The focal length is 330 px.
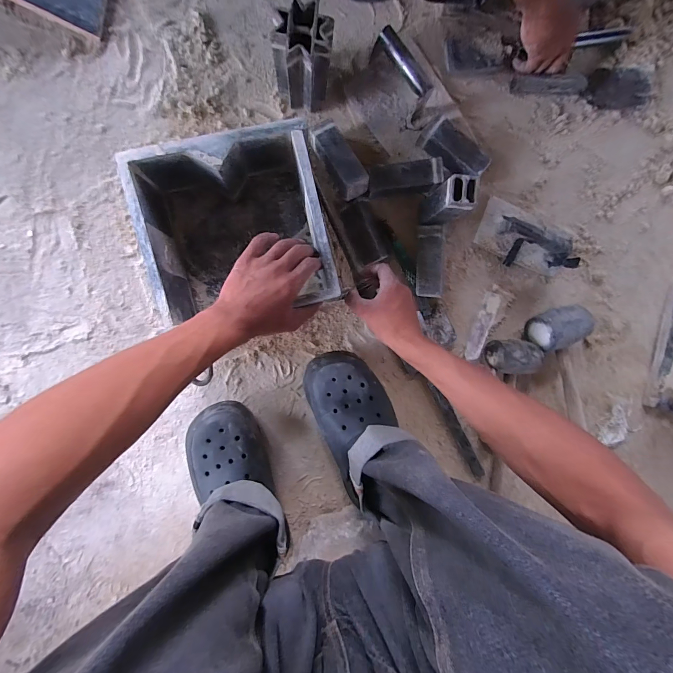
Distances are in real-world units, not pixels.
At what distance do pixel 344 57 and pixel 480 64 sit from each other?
0.744 feet

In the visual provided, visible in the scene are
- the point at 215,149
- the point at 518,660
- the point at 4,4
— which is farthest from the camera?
the point at 4,4

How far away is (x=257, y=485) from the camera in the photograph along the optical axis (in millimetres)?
426

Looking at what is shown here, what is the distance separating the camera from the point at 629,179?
0.608 meters

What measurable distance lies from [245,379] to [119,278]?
253mm

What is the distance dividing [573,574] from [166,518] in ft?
1.906

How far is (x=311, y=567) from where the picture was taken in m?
0.413

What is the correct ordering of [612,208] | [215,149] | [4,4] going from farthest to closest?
[612,208]
[4,4]
[215,149]

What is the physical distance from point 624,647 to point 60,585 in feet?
2.453

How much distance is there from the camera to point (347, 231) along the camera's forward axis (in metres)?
0.551

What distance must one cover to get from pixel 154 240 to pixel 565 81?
68.8cm

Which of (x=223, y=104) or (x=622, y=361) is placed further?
(x=622, y=361)

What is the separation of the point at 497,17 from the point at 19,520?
831 mm

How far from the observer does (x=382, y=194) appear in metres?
0.558

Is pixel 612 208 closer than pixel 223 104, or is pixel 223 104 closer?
pixel 223 104

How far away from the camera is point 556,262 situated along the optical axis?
0.588 metres

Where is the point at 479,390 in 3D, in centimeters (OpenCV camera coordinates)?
(15.0, 5.7, 34.5)

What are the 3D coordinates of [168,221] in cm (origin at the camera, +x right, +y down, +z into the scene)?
(-24.3, -16.6, 47.6)

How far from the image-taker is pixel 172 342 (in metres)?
0.295

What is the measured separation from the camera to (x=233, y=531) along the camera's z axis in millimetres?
309

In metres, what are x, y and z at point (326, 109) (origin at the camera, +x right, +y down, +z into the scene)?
(-0.017, -0.367, 0.532)

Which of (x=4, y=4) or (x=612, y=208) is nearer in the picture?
(x=4, y=4)

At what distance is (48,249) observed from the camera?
1.661 feet
